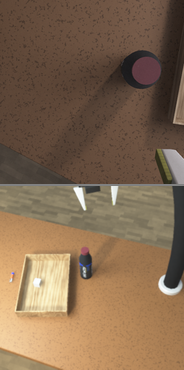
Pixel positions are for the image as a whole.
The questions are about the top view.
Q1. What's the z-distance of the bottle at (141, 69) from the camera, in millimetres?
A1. 249 millimetres

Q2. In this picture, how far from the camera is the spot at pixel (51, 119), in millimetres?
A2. 429 millimetres

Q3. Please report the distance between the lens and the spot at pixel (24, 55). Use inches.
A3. 16.5 inches

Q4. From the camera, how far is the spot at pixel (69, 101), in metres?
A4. 0.421 metres

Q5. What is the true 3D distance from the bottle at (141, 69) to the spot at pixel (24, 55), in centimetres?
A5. 24.9 centimetres

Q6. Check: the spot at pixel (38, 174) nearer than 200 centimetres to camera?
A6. Yes

